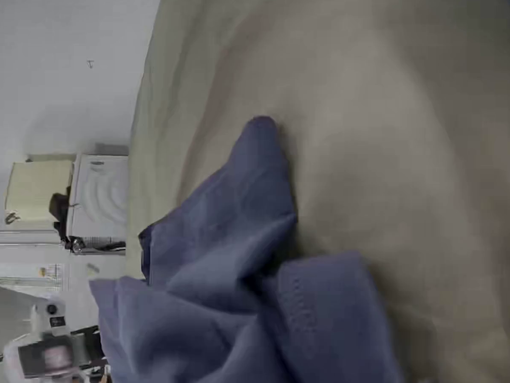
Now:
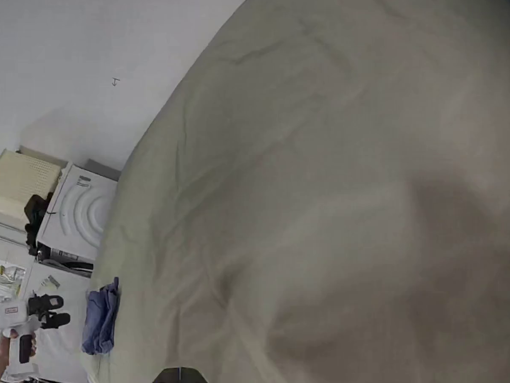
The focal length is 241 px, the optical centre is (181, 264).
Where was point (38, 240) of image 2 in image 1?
[69, 234]
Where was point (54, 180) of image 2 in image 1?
[69, 174]
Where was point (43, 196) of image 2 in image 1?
[63, 192]
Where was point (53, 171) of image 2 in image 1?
[66, 166]
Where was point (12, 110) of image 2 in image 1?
[6, 126]
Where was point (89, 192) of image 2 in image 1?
[105, 174]
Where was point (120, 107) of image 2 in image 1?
[105, 85]
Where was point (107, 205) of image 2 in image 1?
[126, 181]
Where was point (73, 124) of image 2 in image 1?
[68, 116]
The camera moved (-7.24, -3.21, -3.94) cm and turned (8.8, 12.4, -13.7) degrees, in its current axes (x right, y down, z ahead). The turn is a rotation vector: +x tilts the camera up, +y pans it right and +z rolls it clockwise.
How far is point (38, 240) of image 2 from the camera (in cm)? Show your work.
In image 1: (69, 234)
Lens distortion: too large to triangulate
Depth ≈ 109.9 cm
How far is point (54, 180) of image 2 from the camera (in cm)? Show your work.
In image 1: (69, 174)
Lens distortion: too large to triangulate
Depth ≈ 135.0 cm
